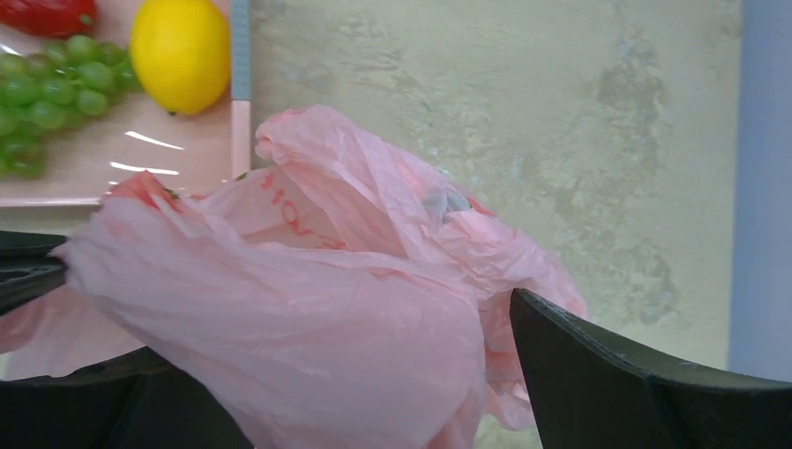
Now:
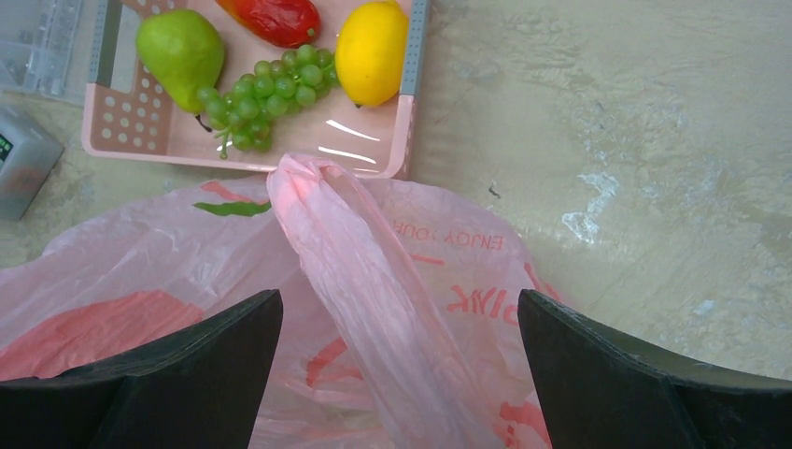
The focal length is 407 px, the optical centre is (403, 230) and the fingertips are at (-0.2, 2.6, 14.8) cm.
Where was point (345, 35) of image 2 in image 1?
[143, 26]
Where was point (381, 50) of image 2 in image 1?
[195, 48]
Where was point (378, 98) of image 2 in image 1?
[198, 104]
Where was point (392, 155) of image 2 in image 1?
[235, 169]
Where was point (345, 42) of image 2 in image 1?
[144, 36]
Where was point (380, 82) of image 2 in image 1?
[198, 85]
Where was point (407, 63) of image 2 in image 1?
[236, 63]
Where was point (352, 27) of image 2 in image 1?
[152, 18]
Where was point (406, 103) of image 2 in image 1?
[242, 109]
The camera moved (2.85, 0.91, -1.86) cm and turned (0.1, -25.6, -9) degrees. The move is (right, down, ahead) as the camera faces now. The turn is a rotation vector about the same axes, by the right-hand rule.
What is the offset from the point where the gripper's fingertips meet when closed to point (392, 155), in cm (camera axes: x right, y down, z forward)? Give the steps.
In image 1: (235, 169)
Lens distortion: small
With the camera's turn undone = (235, 169) rotated by (-0.1, 25.6, 9) degrees = (435, 164)
Parallax in x = 435 − 392 = 43 px
Pixels from centre = 435 − 403 = 32 px
Depth = (focal length × move right − pixels from centre × move ahead) ÷ parallax = (407 × 2.85 − 32 × (-1.86)) ÷ 43 = (1159.95 − (-59.52)) ÷ 43 = 1219.47 ÷ 43 = 28.4 cm
Right of the camera = (x − centre x) × depth ÷ focal length = (392 − 403) × 28.4 ÷ 407 = -0.8 cm
Down from the camera = (y − centre y) × depth ÷ focal length = (155 − 230) × 28.4 ÷ 407 = -5.2 cm
Offset = (right, down, depth) − fingertips = (-0.8, -5.2, 28.4) − (-0.2, 2.6, 14.8) = (-0.6, -7.8, 13.6) cm
Is that point where the fingertips would close? no
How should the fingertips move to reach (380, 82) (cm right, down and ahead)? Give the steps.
In image 1: (198, 85)
Lens distortion: small
With the camera's turn undone = (198, 85) rotated by (-0.1, 25.6, 9) degrees = (416, 86)
Parallax in x = 416 − 380 = 36 px
Pixels from centre = 416 − 403 = 13 px
Depth = (focal length × move right − pixels from centre × move ahead) ÷ parallax = (407 × 2.85 − 13 × (-1.86)) ÷ 36 = (1159.95 − (-24.18)) ÷ 36 = 1184.13 ÷ 36 = 32.9 cm
Right of the camera = (x − centre x) × depth ÷ focal length = (380 − 403) × 32.9 ÷ 407 = -1.9 cm
Down from the camera = (y − centre y) × depth ÷ focal length = (82 − 230) × 32.9 ÷ 407 = -12.0 cm
Offset = (right, down, depth) − fingertips = (-1.9, -12.0, 32.9) − (-0.2, 2.6, 14.8) = (-1.7, -14.6, 18.1) cm
Is that point where the fingertips would close? no
